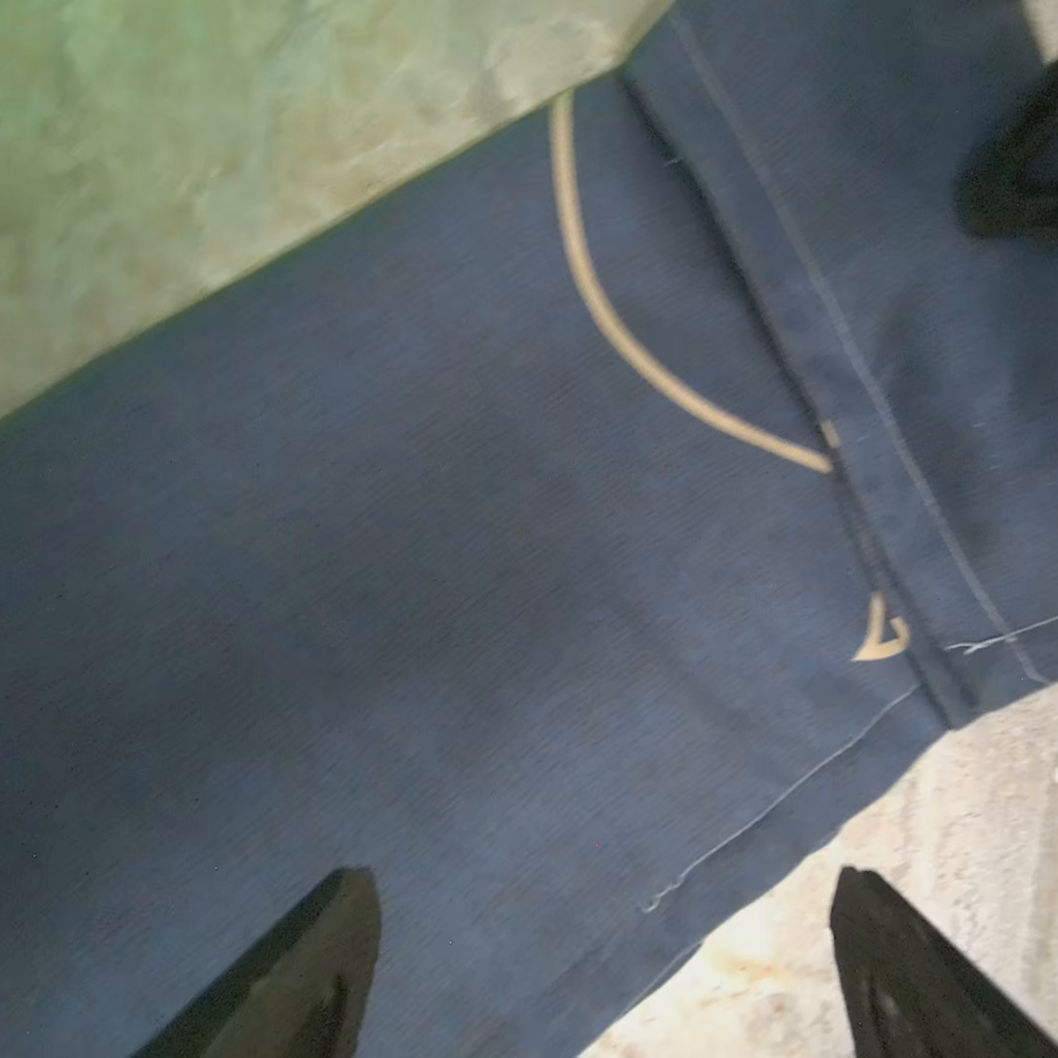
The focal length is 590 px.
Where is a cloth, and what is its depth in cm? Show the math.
Position in the image: (504, 567)
Edges: (248, 277), (666, 974)
Size in pixels = sqrt((666 - 248)**2 + (974 - 277)**2) = 813 px
Actual size ~ 22.2 cm
Distance = focal length * actual size / size in pixels = 590 * 22.2 / 813 = 16.1 cm
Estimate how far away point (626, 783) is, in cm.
17.4
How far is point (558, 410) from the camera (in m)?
0.175
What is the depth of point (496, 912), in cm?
16.8
